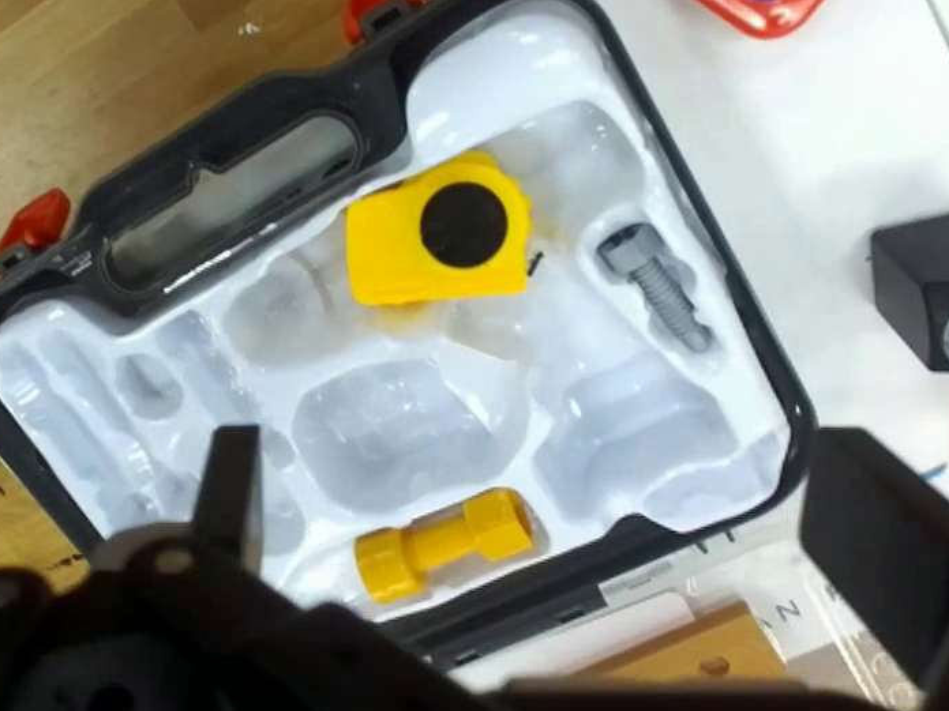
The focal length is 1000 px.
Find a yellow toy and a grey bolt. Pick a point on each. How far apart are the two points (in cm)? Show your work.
Yellow toy: pixel (439, 229), depth ~ 34.5 cm
Grey bolt: pixel (633, 249), depth ~ 32.7 cm
Offset across the image ~ 6.2 cm
Depth offset = 34.5 - 32.7 = 1.8 cm
Total distance = sqrt(offset across the image**2 + depth offset**2) = sqrt(6.2**2 + 1.8**2) = 6.5 cm
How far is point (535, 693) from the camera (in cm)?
9.6
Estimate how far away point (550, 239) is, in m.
0.359
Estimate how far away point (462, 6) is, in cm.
31.6
